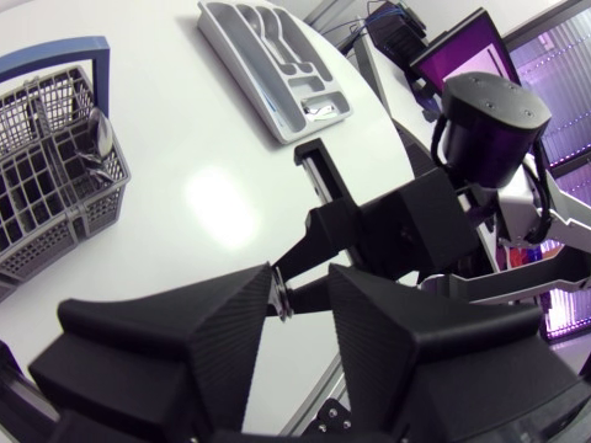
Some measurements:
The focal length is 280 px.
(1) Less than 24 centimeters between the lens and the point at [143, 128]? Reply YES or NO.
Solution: NO
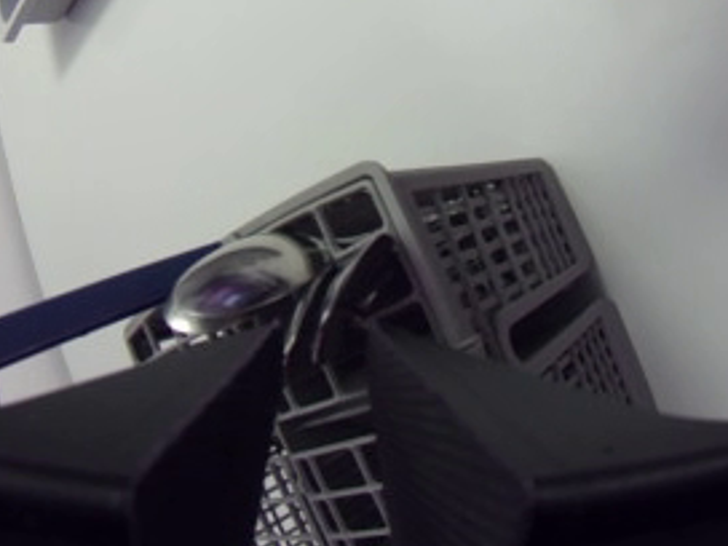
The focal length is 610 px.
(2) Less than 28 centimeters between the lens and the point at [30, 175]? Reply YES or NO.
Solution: NO
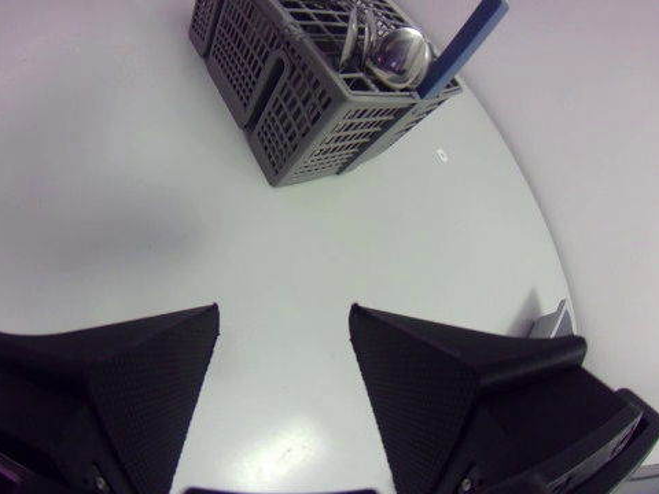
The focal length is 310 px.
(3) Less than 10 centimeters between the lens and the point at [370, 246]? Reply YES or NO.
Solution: NO
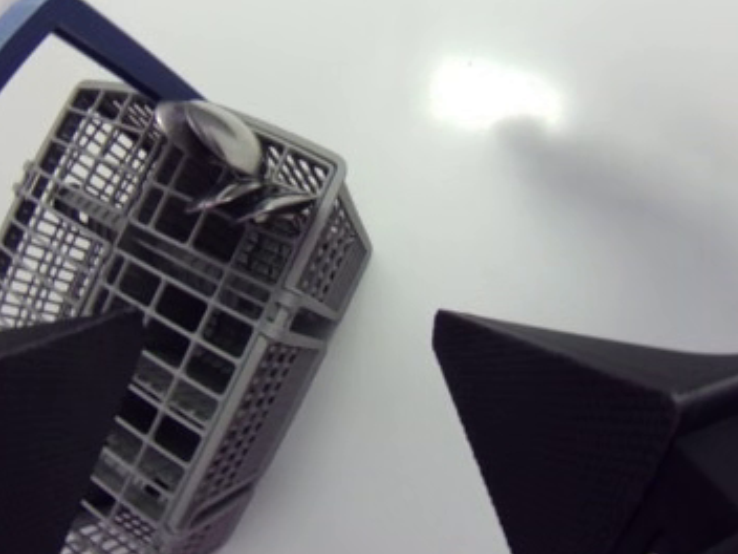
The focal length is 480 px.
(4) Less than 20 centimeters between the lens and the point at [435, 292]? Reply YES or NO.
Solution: NO
